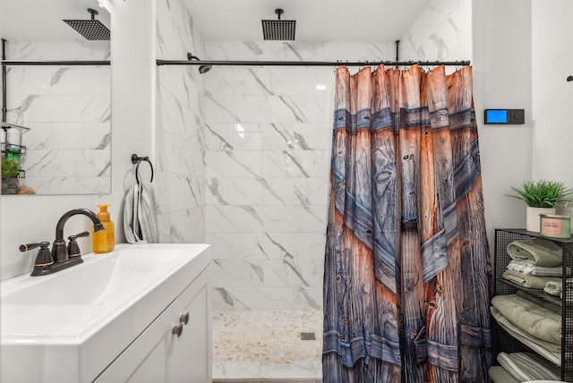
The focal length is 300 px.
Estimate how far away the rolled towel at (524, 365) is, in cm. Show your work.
Edge pixels: (502, 367), (558, 368)
True size ≈ 28.5 cm
Size in the image = √((558 − 502)² + (368 − 367)²) = 56 px
Distance from the camera = focal length × true size / size in the image = 300 × 28.5 / 56 = 152.7 cm
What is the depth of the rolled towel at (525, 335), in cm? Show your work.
Edge pixels: (492, 315), (560, 355)
True size ≈ 38.7 cm
Size in the image = √((560 − 492)² + (355 − 315)²) = 79 px
Distance from the camera = focal length × true size / size in the image = 300 × 38.7 / 79 = 147.0 cm
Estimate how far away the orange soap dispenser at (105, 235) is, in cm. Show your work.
Edge pixels: (103, 203), (103, 253)
True size ≈ 21.8 cm
Size in the image = 253 − 203 = 50 px
Distance from the camera = focal length × true size / size in the image = 300 × 21.8 / 50 = 130.8 cm
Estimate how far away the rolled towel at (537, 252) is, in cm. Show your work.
Edge pixels: (506, 247), (562, 256)
True size ≈ 29.8 cm
Size in the image = √((562 − 506)² + (256 − 247)²) = 57 px
Distance from the camera = focal length × true size / size in the image = 300 × 29.8 / 57 = 156.8 cm
